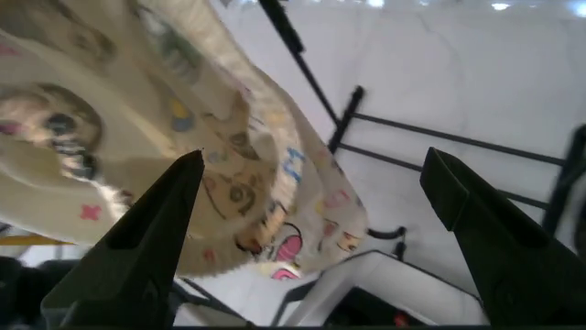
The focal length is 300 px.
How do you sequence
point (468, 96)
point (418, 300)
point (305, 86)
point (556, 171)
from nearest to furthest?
point (418, 300)
point (556, 171)
point (468, 96)
point (305, 86)

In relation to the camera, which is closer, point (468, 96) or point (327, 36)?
point (468, 96)

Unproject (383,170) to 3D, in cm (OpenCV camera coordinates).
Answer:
(33.1, 1.8, 105.4)

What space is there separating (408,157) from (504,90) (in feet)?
1.209

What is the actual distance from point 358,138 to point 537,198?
0.574 metres

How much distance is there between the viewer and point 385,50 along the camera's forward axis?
121.4 centimetres

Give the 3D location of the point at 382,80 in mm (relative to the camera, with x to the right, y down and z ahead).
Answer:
(369, -339, 1182)

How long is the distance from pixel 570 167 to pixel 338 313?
75.2cm

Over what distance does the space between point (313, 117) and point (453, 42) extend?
0.593 meters

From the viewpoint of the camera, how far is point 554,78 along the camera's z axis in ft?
2.960

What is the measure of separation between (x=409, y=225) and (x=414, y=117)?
1.280 feet

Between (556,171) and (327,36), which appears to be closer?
(556,171)

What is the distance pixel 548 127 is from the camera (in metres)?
0.872

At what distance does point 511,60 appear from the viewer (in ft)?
3.207

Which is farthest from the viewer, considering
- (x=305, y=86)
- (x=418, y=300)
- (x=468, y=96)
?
(x=305, y=86)

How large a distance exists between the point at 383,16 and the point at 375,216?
862 mm

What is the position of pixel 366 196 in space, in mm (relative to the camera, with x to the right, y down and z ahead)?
(272, 112, 1052)

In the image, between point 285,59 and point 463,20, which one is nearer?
point 463,20

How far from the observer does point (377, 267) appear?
28.86 inches

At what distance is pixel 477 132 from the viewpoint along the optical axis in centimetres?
95.9

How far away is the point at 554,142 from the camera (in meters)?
0.852

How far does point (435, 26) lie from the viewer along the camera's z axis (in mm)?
1142

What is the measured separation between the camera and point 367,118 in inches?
45.42
